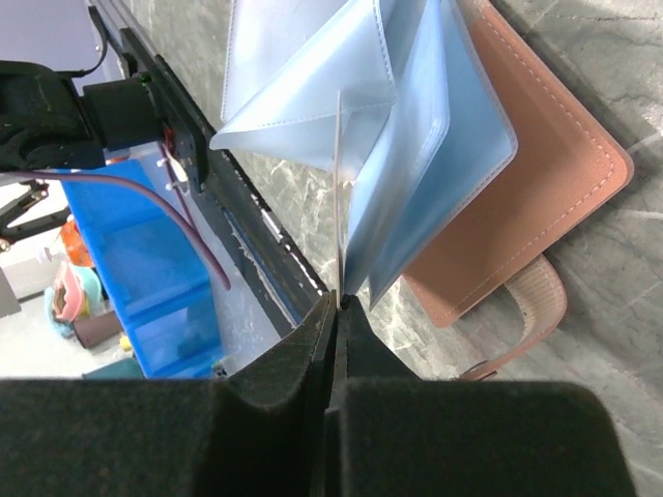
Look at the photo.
[request] Where along the depth axis is the spot at pixel [190, 304], counting from the camera?
[a] 5 in
[b] 11 in
[c] 23 in
[reply] c
[request] How far is the spot at pixel [12, 143] from where the picture was taken?
[a] 15 in
[b] 10 in
[reply] a
[request] Between the spot at pixel [12, 143] and the spot at pixel [349, 137], what's the distance?
[a] 4 in
[b] 14 in
[c] 7 in
[reply] b
